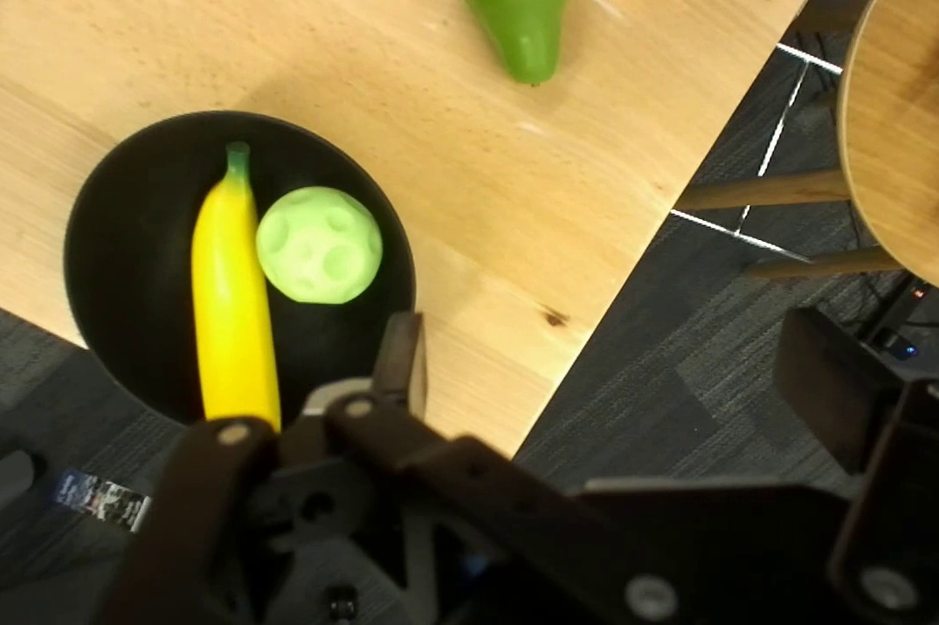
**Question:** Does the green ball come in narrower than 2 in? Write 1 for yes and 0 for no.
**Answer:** 0

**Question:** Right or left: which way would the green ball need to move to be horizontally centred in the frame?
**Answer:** right

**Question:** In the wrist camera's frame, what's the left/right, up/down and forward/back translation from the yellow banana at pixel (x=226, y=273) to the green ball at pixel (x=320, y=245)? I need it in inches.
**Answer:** 2 in to the right, 1 in up, 1 in back

